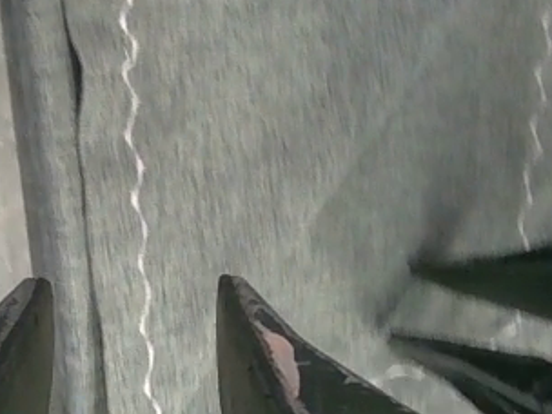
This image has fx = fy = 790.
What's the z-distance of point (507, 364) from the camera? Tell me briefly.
Approximately 29.1 cm.

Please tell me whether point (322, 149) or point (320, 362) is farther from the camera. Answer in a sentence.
That's point (322, 149).

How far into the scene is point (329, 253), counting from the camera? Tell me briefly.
Depth: 32.7 cm.

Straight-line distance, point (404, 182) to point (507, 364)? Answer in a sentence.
I'd say 8.5 cm.

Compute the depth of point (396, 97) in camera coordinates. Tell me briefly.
32.3 cm from the camera.

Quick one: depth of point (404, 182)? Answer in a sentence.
It's 33.8 cm away.

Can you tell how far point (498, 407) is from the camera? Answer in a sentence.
The camera is 32.0 cm from point (498, 407).

